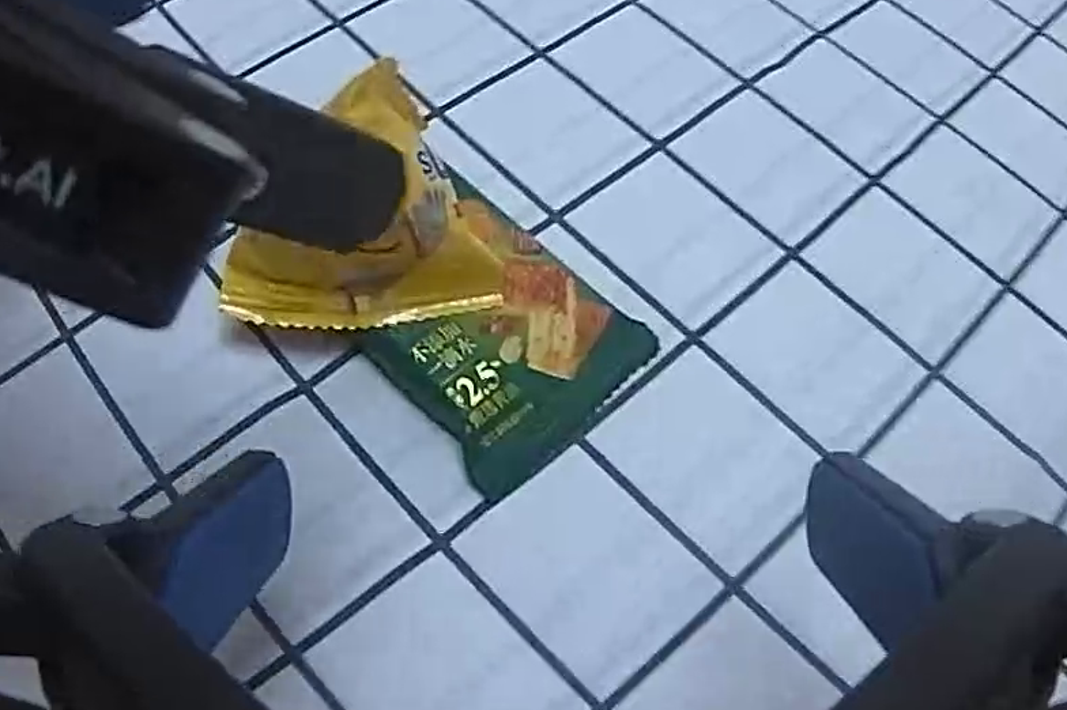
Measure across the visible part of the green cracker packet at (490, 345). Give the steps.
True span ≈ 4.5 cm
Endpoints: (432, 418), (558, 263)
Span in pixels = √((558 − 432)² + (418 − 263)²) = 200 px
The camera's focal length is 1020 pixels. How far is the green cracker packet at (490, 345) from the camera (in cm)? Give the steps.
Depth = focal length × true span / span in pixels = 1020 × 4.5 / 200 = 22.9 cm
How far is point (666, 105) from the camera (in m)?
0.281
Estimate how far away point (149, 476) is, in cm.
20.0
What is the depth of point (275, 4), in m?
0.297
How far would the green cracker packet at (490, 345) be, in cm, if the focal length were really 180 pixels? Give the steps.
Depth = focal length × true span / span in pixels = 180 × 4.5 / 200 = 4.0 cm
